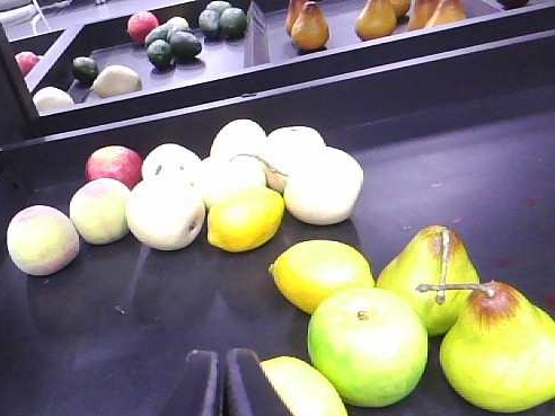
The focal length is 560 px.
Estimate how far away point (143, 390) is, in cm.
45.7
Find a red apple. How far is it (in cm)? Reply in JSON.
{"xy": [119, 162], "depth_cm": 70.7}
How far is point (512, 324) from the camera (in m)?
0.335
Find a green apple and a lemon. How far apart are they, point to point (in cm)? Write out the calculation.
Green apple: pixel (367, 333), depth ≈ 36.5 cm
Lemon: pixel (304, 389), depth ≈ 35.7 cm
Offset across the image ≈ 5.5 cm
Depth offset = 36.5 - 35.7 = 0.8 cm
Total distance = √(offset across the image² + depth offset²) = √(5.5² + 0.8²) = 5.6 cm
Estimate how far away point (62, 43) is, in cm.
136.5
